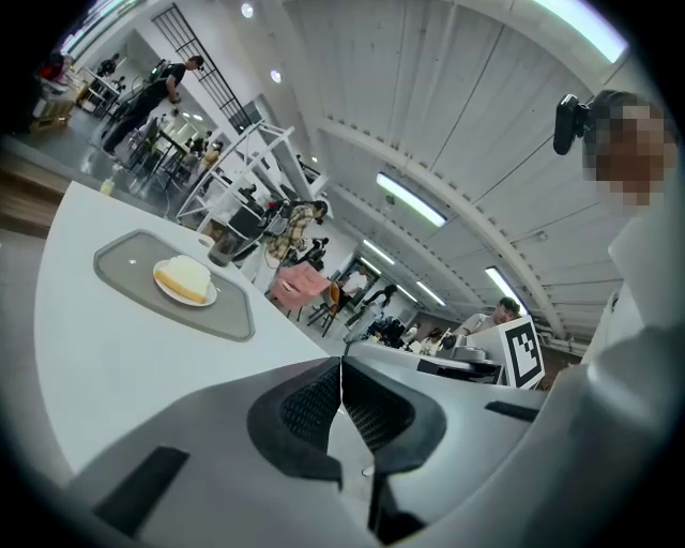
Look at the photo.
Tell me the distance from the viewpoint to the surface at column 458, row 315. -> 4.38 m
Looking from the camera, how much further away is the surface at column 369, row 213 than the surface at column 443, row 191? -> 2.05 m
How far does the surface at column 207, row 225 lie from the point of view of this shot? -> 1.52 m
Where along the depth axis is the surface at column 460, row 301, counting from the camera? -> 4.03 m
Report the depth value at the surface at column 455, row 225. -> 2.28 m
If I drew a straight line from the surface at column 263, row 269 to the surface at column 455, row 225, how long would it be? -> 2.85 m
